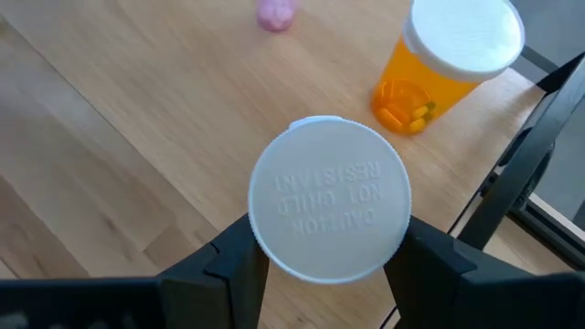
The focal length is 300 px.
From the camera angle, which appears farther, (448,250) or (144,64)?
(144,64)

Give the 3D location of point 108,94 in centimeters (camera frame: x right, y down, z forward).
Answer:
(-10.6, -4.0, 16.5)

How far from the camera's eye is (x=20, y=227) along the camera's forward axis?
0.275 metres

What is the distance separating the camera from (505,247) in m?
0.308

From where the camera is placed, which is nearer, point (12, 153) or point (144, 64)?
point (144, 64)

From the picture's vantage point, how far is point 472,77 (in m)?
0.108

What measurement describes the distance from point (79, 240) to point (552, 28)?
207.4 cm

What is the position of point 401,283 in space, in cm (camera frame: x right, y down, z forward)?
(2.9, 3.3, 8.3)

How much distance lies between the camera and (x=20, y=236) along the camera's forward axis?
27.3 centimetres

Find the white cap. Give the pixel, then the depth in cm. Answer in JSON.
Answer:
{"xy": [330, 196], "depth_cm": 7.9}

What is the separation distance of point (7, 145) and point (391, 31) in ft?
1.234

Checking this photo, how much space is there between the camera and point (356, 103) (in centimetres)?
17.6

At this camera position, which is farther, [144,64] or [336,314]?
[144,64]

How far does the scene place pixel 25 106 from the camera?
31.0 cm

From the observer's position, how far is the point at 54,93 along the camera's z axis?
1.039ft

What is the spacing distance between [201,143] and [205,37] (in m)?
0.070

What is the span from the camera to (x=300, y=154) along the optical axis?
8.1cm

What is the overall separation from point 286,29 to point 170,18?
7.2cm
